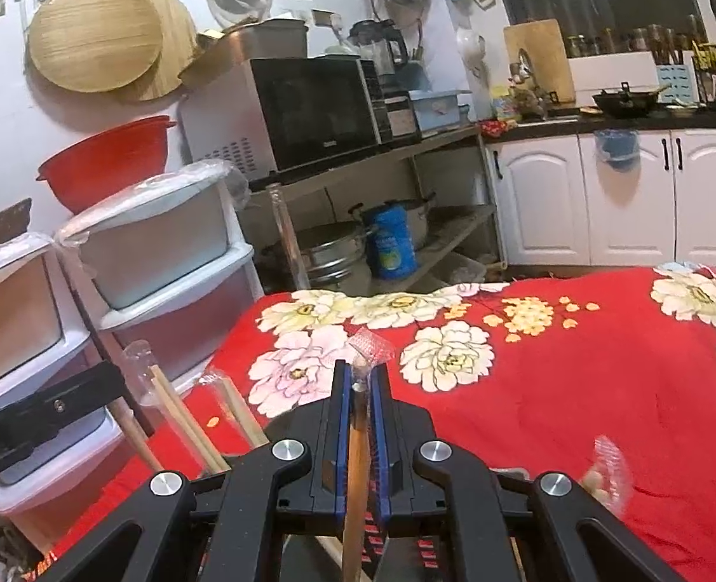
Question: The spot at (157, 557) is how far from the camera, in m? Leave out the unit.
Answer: 0.05

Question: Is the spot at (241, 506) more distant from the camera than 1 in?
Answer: Yep

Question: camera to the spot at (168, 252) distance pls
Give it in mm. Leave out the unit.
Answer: 623

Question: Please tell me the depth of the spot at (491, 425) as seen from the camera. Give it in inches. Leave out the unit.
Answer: 13

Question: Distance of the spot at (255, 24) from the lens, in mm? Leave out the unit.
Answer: 676

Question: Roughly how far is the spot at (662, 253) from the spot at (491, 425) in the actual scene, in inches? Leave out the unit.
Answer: 61

